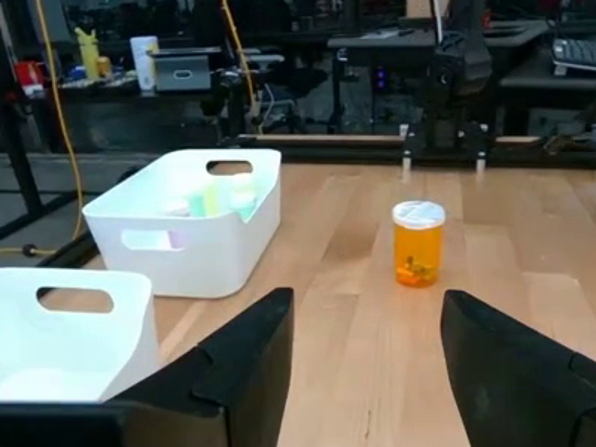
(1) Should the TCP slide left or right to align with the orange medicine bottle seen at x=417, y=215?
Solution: right
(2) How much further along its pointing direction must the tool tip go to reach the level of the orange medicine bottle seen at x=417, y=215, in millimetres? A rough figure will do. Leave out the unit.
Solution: 303
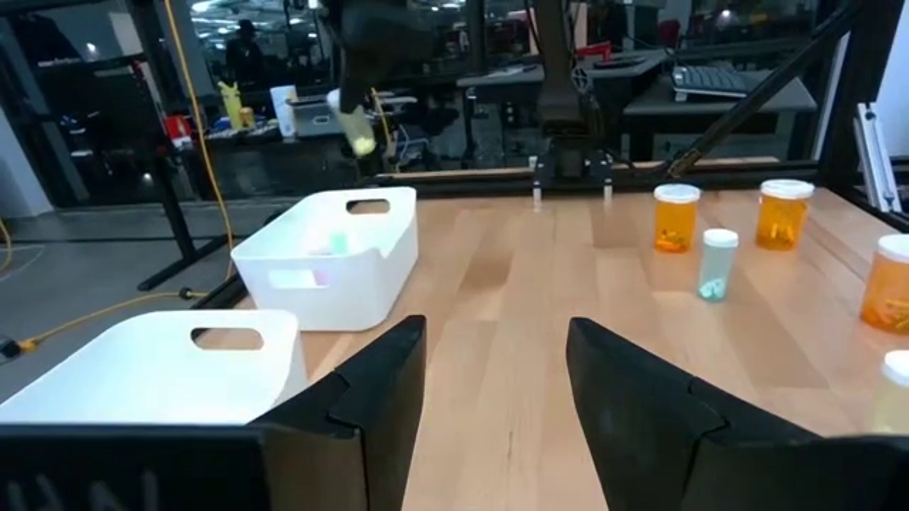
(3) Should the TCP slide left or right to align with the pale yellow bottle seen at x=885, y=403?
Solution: right
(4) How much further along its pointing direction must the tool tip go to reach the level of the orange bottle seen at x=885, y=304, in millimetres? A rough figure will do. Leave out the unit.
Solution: 228
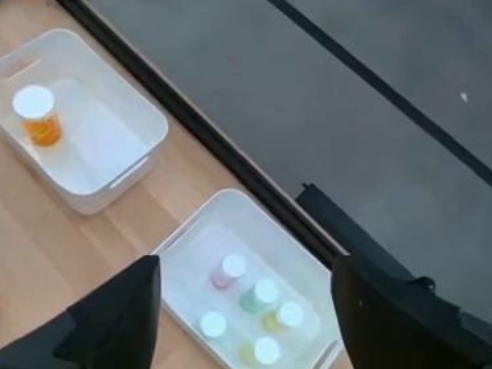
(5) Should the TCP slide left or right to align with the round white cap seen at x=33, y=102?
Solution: left
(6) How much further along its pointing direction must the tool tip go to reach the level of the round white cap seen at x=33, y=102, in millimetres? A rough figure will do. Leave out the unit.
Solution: 390
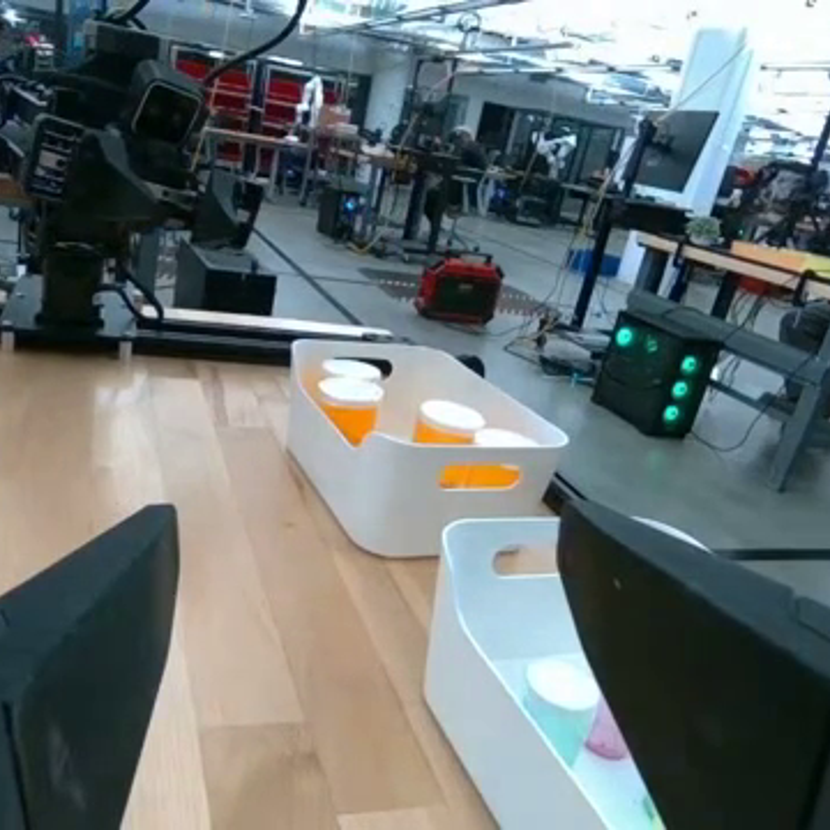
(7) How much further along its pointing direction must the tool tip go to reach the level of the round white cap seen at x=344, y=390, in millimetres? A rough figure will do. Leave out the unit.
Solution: 421
